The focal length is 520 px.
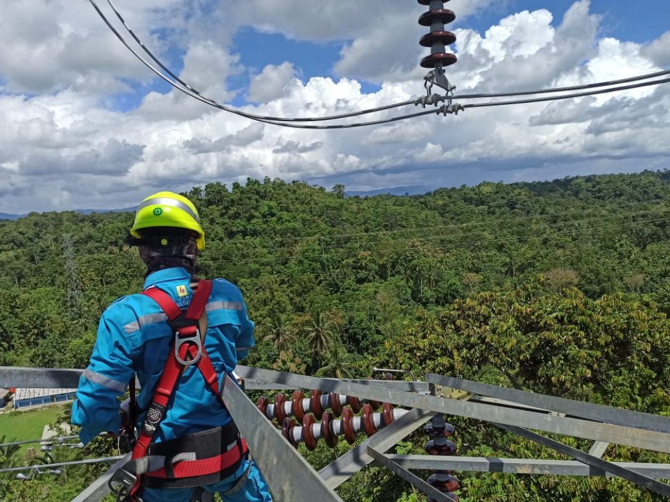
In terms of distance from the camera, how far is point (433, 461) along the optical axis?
2641 mm

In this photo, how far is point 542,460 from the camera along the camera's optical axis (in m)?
2.59

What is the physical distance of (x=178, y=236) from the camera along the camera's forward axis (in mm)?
2345

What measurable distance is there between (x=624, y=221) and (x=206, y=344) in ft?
230

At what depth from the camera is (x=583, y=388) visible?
1280 cm

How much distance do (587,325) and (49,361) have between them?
38.0 meters

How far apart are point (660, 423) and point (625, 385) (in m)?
11.0

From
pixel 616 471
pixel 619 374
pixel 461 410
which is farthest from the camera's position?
pixel 619 374

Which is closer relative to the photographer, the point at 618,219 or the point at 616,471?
the point at 616,471

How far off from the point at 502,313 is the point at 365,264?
136ft

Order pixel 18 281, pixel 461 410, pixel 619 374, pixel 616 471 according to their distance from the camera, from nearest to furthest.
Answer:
pixel 461 410 < pixel 616 471 < pixel 619 374 < pixel 18 281

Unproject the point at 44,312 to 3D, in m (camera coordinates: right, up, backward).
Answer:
(-26.33, -5.61, -47.06)

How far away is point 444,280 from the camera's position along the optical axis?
161 ft

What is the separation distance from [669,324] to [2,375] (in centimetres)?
1460

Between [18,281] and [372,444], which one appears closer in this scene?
[372,444]

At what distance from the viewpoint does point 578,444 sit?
648cm

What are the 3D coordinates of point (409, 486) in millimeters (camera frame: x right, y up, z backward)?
(1519, -4794, -10484)

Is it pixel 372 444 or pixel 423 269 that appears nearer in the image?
pixel 372 444

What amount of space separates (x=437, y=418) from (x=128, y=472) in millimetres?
1655

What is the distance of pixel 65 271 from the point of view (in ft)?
182

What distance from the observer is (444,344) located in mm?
14960

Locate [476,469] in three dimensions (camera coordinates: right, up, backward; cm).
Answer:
(72, -111, -261)

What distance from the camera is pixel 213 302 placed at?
7.24 ft
